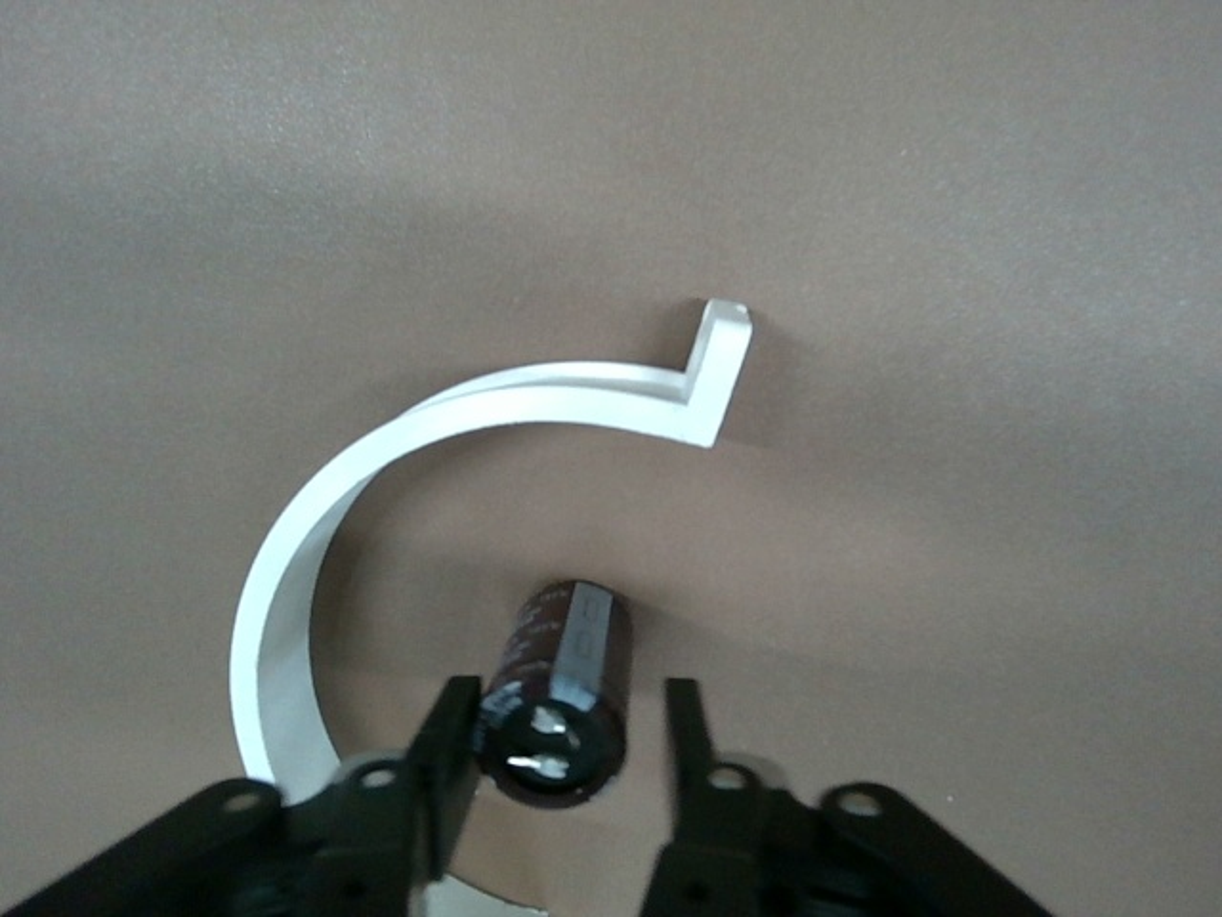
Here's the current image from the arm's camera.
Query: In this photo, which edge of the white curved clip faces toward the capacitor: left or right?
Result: Right.
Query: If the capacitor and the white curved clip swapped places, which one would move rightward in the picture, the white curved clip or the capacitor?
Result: The white curved clip.
